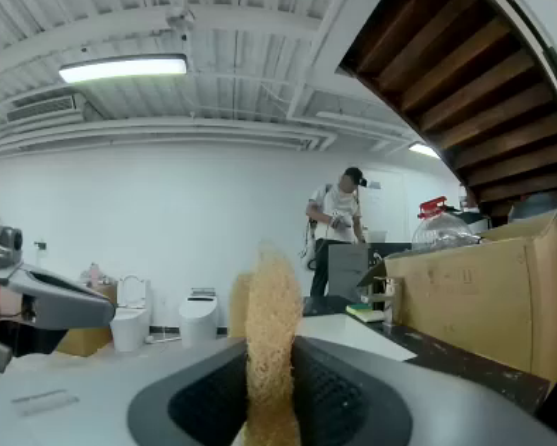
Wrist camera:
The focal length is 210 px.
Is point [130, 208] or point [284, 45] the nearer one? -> Point [284, 45].
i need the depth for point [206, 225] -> 8.3 feet.
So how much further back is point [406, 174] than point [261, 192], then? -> 1.9 feet.
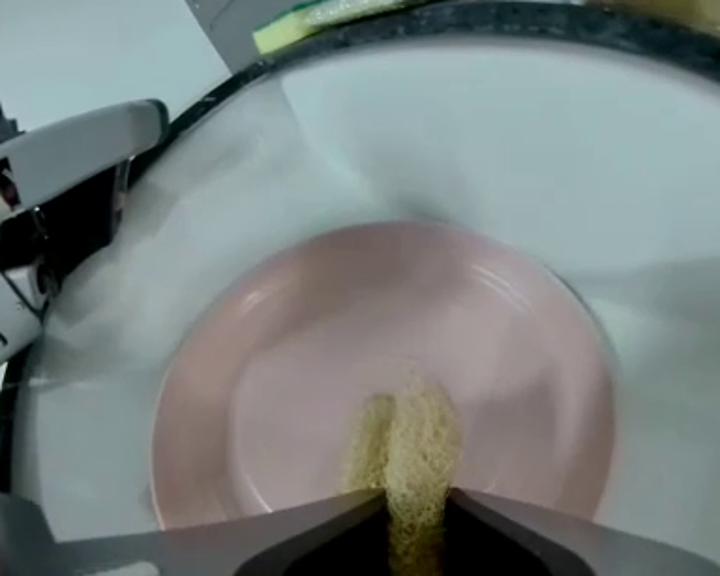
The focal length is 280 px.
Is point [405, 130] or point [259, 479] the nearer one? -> Point [259, 479].
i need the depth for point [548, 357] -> 0.4 feet.
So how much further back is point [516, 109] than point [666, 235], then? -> 0.1 feet.
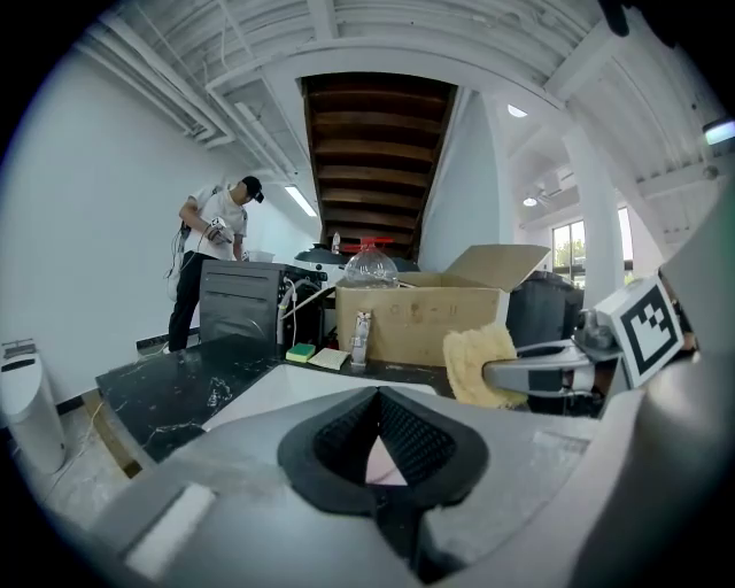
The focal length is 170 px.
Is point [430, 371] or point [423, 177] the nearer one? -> Point [430, 371].
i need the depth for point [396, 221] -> 6.8 feet.
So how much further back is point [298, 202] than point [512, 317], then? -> 7.6 feet.
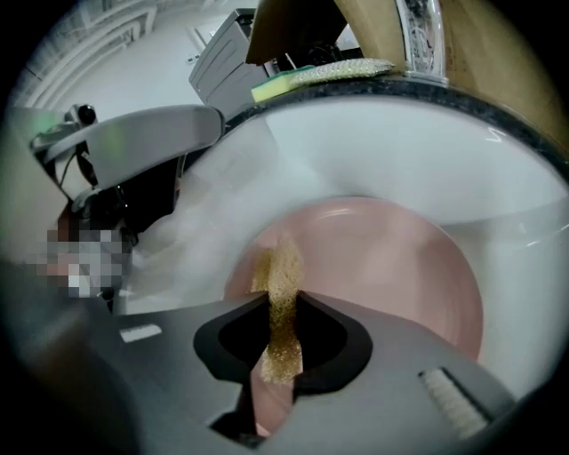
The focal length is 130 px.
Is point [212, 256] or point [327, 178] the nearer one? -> Point [212, 256].
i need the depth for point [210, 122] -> 0.2 feet.
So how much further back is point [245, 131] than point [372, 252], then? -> 0.1 feet.
